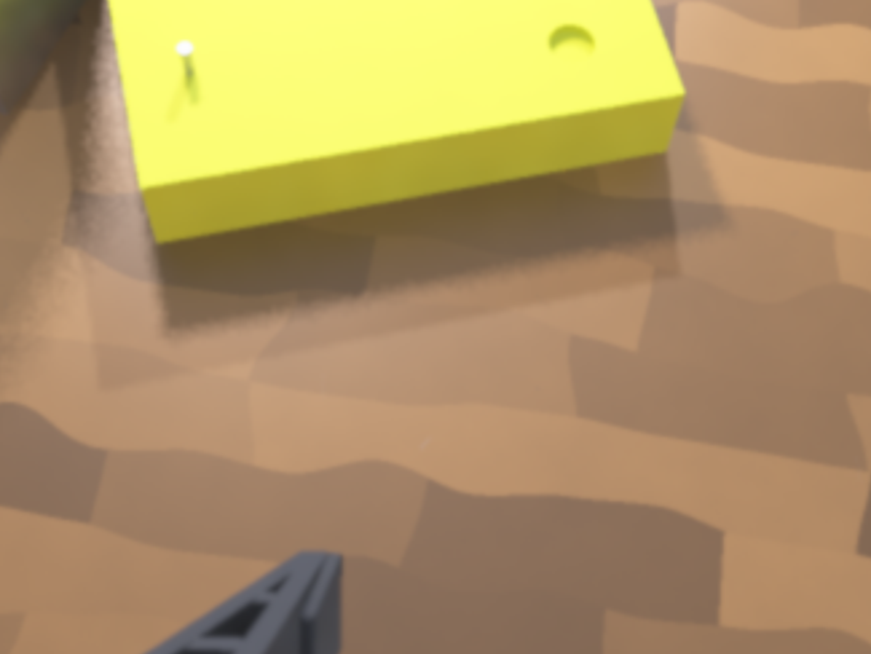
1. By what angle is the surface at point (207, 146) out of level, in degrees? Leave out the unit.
0
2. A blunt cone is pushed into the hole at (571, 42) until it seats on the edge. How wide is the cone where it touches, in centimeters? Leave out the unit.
1.8
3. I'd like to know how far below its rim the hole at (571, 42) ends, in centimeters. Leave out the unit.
0.5
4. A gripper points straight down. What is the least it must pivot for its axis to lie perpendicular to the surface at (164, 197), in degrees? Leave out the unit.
88
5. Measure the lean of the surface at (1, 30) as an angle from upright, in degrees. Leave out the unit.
0
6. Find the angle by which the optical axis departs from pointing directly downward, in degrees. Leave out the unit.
26
